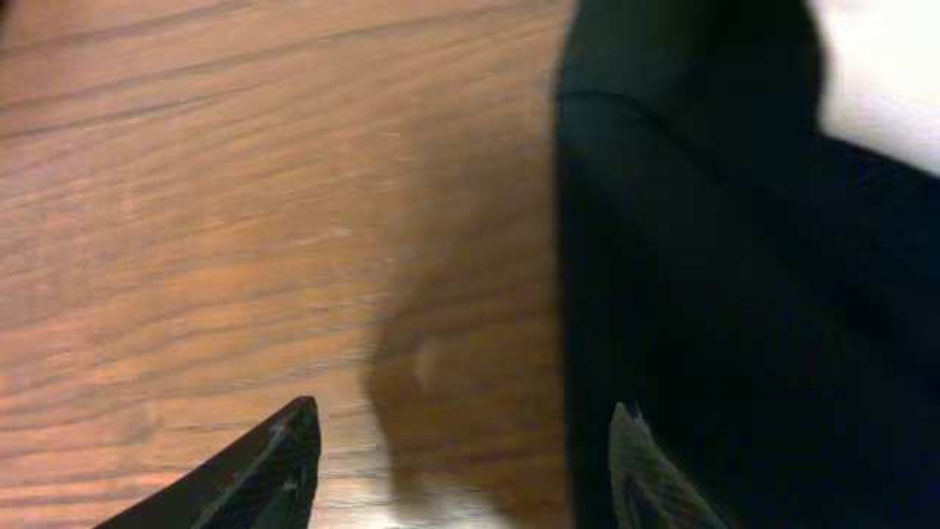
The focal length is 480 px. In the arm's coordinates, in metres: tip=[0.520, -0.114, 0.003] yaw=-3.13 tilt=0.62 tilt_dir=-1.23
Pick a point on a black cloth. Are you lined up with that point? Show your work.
Black cloth: pixel (705, 265)
Going straight down, the gripper lands at: (477, 426)
Error right in the image ≈ 0.049 m
Error up in the image ≈ 0.034 m
Image right, in the arm's axes = (cos(yaw), sin(yaw)) = (cos(-3.13), sin(-3.13)) = (-1.000, -0.012)
Image up, in the arm's axes = (-sin(yaw), cos(yaw)) = (0.012, -1.000)
Move = error right × image right + error up × image up = 0.049 × (-1.000, -0.012) + 0.034 × (0.012, -1.000) = (-0.049, -0.035) m
New position = tip + move = (0.520, -0.114) + (-0.049, -0.035) = (0.471, -0.149) m
Distance to move = √((-0.049)² + (-0.035)²) = 0.060 m
Lined up (within 0.02 m)? 0.060 ≥ 0.02, so no
